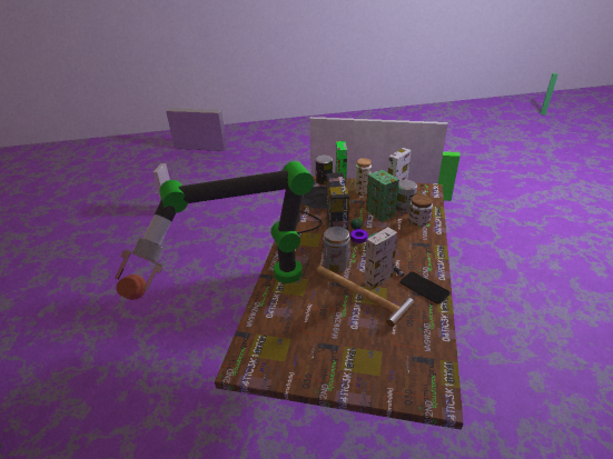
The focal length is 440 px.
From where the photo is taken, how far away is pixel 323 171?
1.852 meters

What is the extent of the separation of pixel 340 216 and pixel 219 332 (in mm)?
1112

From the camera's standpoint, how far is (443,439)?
1.716 metres

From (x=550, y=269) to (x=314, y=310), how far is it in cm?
184.0

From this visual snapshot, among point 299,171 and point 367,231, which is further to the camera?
point 367,231

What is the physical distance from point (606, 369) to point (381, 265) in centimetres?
139.2

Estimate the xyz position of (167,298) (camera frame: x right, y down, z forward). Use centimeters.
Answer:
(-77.9, 38.6, 241.4)

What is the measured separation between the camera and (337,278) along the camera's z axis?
1370mm

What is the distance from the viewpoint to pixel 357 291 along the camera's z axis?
4.354 ft

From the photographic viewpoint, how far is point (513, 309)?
2.273 metres

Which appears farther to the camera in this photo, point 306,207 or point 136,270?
point 136,270

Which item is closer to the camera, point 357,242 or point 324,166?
point 357,242

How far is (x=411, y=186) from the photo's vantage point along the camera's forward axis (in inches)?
64.86

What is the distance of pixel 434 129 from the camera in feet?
6.544

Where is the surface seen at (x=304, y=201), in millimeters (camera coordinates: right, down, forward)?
(-9, -112, 1764)

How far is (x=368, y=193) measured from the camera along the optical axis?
1664 mm

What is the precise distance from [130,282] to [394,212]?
97.5cm
